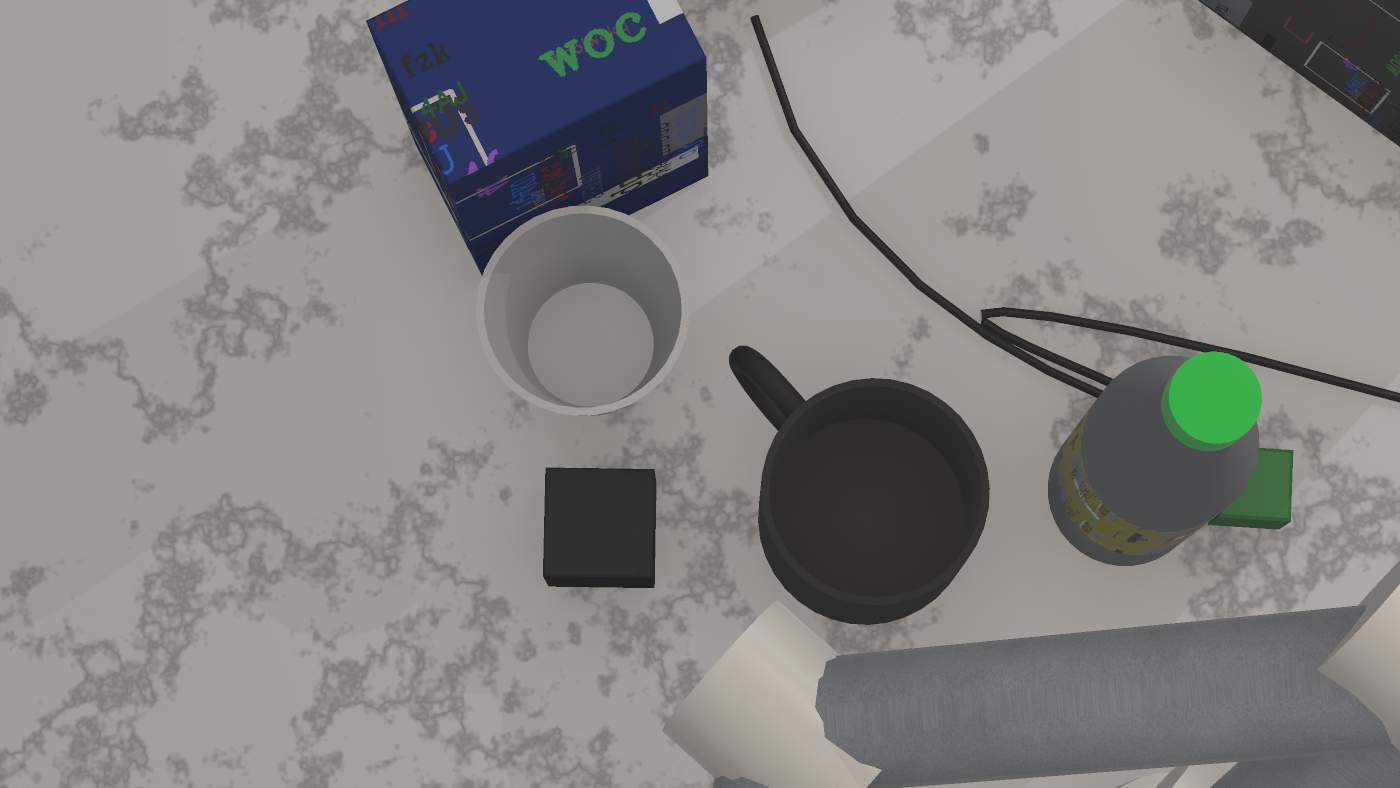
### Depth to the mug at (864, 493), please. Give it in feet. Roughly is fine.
4 feet.

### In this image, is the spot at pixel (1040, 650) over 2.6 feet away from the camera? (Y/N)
Y.

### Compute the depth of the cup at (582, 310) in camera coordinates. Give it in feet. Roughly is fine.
4 feet.

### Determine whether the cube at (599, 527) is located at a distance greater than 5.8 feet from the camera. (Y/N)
N.

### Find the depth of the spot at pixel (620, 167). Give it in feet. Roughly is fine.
4 feet.

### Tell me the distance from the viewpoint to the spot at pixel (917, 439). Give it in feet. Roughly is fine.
4 feet.

